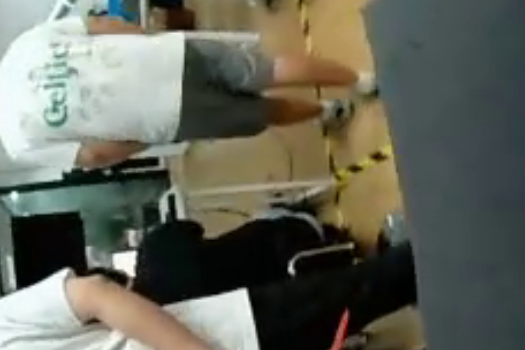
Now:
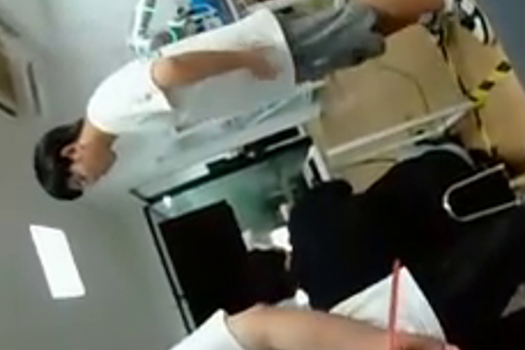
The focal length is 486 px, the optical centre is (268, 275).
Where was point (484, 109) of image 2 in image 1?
[347, 189]
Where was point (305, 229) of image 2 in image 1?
[153, 257]
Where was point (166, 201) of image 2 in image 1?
[14, 196]
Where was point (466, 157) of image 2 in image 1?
[318, 229]
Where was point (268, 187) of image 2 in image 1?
[115, 209]
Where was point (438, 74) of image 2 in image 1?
[312, 146]
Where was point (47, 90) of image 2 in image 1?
out of view
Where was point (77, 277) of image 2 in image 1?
out of view
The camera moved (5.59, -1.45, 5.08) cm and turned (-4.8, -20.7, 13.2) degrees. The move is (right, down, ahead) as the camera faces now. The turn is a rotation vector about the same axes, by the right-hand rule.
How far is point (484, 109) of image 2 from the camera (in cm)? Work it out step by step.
Same point in image 1: (347, 189)
Lens distortion: too large to triangulate
Depth by eye: about 177.0 cm
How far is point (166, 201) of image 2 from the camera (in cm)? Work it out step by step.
Same point in image 1: (14, 196)
Lens distortion: too large to triangulate
Depth by eye: about 574.0 cm
